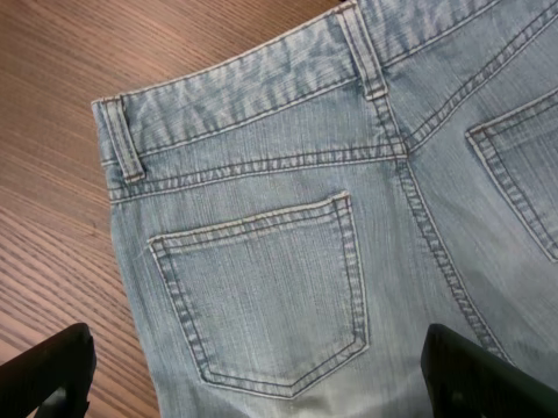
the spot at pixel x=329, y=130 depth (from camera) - 242 millimeters
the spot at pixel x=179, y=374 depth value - 266 millimeters
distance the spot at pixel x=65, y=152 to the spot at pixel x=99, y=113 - 36 millimeters
